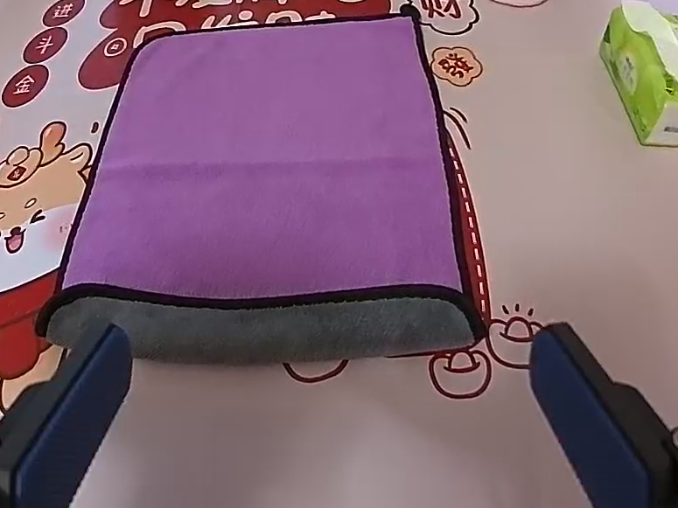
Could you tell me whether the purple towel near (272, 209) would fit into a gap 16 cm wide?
No
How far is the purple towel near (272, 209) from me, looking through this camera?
The depth is 39.2 cm.
